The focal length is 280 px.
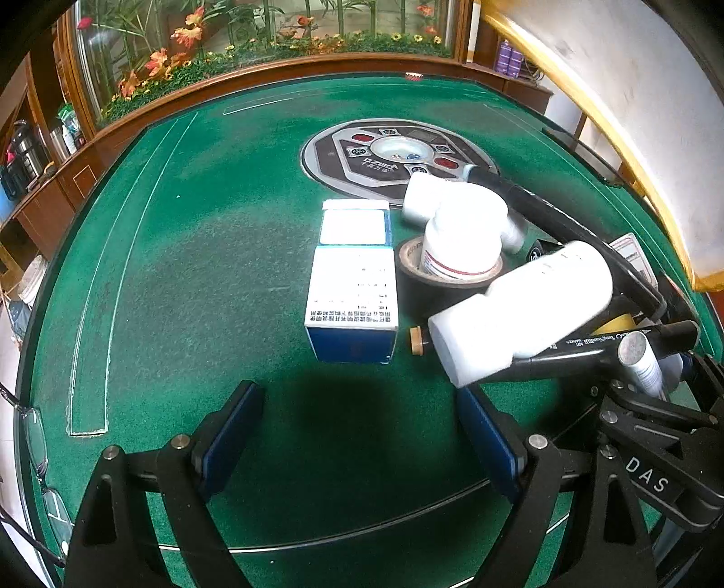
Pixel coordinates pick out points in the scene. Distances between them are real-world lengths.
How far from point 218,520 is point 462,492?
0.363 ft

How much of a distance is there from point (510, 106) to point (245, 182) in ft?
1.721

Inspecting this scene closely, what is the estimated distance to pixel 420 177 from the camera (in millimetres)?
156

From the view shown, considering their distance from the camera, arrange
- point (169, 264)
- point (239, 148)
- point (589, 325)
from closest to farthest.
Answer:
1. point (589, 325)
2. point (169, 264)
3. point (239, 148)

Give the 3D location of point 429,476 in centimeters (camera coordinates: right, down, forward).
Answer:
(3.0, 7.3, 10.0)

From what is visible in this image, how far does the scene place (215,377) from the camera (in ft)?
0.406

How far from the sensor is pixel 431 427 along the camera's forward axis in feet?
0.367

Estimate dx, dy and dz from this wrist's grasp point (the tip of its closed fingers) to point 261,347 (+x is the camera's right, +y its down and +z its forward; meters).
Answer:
(-0.049, -0.013, 0.002)

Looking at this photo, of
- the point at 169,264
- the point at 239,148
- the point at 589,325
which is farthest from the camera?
the point at 239,148

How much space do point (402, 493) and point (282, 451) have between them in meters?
0.055

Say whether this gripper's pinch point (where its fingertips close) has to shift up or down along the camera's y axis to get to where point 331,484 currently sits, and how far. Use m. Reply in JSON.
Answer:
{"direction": "down", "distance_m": 0.041}

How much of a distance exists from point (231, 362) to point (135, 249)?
150mm

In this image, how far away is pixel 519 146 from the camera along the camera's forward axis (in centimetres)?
25.7

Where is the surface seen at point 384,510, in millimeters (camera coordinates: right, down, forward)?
(11, 86, 93)

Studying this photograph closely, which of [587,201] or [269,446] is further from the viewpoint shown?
[587,201]

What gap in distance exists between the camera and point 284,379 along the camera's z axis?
0.408ft

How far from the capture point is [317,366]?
12.8 cm

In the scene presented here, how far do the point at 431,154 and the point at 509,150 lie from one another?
0.370ft

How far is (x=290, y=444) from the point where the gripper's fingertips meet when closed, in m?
0.046

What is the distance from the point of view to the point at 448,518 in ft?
0.291

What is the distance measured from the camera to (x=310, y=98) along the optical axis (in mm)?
326

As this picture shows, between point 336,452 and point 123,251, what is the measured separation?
0.753 feet

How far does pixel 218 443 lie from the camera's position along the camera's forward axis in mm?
74

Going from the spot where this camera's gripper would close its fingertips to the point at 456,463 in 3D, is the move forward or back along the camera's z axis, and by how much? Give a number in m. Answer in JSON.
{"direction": "back", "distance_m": 0.028}

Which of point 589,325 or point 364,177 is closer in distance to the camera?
point 589,325

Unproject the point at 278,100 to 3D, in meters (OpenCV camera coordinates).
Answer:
(-0.123, -0.311, 0.330)

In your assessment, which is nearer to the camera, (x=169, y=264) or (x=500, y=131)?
(x=169, y=264)
